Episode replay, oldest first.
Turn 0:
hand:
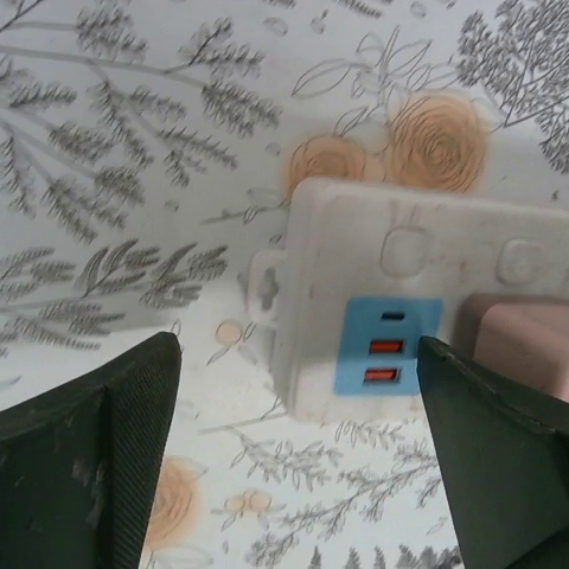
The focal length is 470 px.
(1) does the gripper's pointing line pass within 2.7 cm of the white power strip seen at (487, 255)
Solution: no
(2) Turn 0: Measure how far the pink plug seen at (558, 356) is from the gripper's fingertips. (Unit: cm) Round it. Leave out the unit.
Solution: 7
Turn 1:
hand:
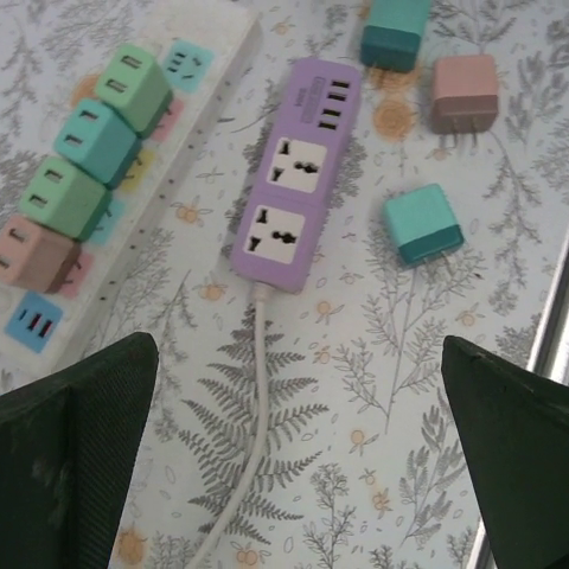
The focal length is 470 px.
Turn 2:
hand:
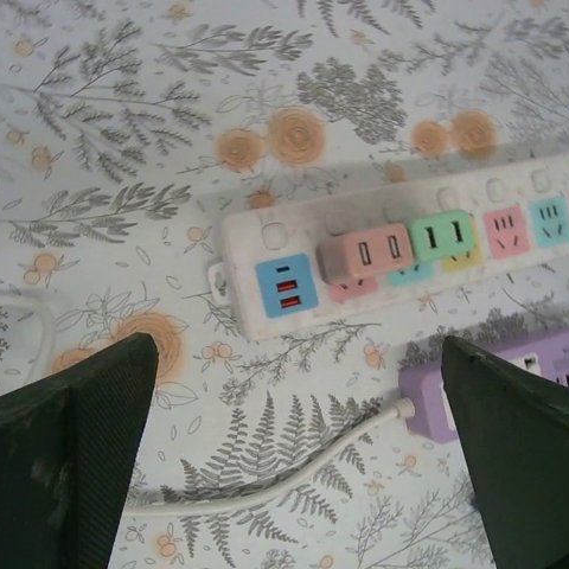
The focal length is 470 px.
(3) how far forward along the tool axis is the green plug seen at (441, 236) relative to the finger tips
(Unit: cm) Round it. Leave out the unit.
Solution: 11
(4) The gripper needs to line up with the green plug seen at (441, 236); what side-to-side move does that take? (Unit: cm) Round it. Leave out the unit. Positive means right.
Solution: 8
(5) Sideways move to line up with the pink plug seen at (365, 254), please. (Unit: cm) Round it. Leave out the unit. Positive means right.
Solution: 4
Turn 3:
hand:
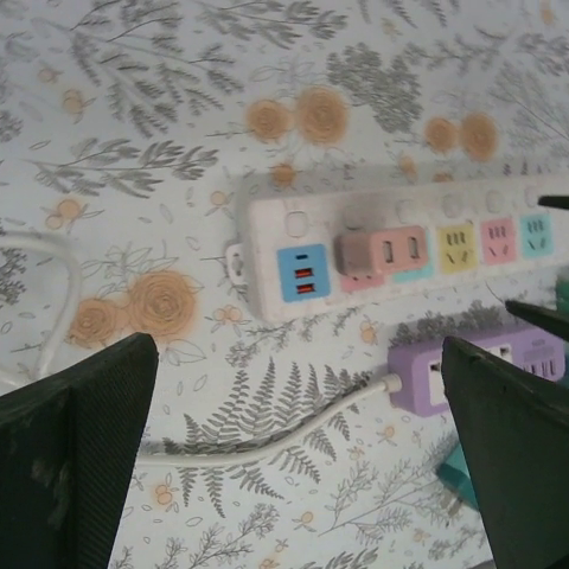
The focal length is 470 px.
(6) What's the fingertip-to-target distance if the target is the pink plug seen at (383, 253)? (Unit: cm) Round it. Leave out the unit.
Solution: 14
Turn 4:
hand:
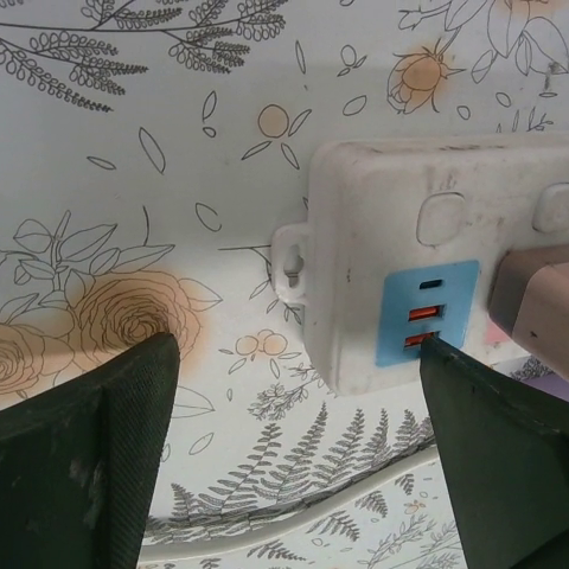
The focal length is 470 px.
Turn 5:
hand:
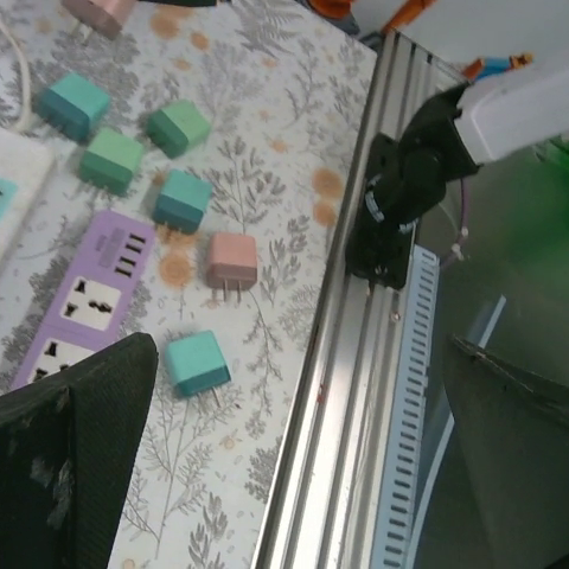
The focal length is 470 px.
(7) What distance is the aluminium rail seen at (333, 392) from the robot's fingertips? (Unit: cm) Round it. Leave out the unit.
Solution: 30
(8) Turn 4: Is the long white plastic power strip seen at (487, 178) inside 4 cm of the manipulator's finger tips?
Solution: no
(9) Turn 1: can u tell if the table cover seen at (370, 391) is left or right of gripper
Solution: right
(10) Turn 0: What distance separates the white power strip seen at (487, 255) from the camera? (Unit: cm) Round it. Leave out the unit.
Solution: 15
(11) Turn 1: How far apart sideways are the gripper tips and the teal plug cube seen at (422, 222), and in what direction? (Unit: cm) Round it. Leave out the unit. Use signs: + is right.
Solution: 8
